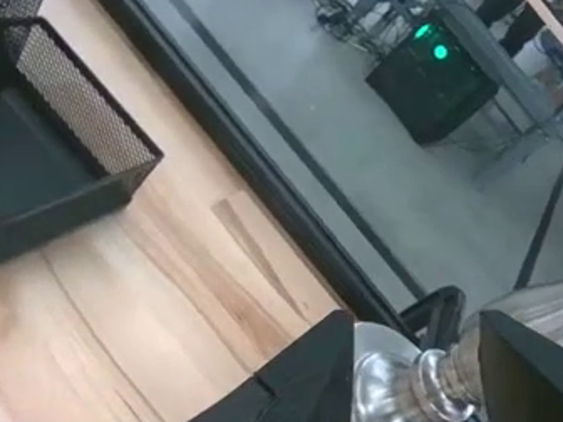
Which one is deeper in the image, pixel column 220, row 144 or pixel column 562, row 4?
Pixel column 562, row 4.
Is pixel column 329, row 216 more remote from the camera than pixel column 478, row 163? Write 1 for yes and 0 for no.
0
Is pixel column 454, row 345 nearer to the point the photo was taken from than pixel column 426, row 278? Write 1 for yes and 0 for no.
1
